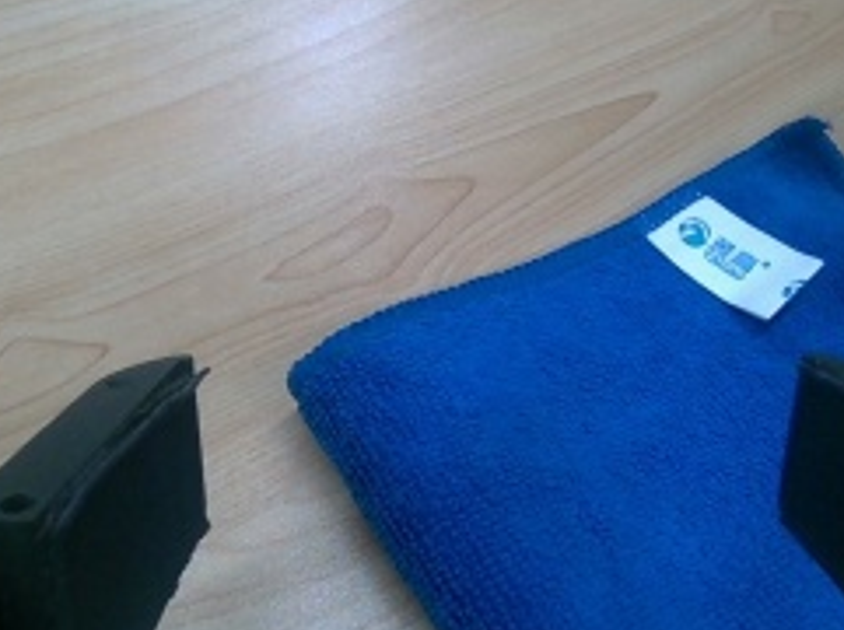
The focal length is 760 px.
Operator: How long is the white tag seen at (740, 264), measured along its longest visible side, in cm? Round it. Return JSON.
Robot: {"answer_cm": 3}
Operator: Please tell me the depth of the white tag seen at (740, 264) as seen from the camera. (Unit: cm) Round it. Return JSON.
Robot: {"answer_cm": 18}
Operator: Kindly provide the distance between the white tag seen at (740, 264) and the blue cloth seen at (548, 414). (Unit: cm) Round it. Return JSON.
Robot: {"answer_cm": 7}
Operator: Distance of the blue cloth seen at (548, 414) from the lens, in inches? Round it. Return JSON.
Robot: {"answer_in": 6}
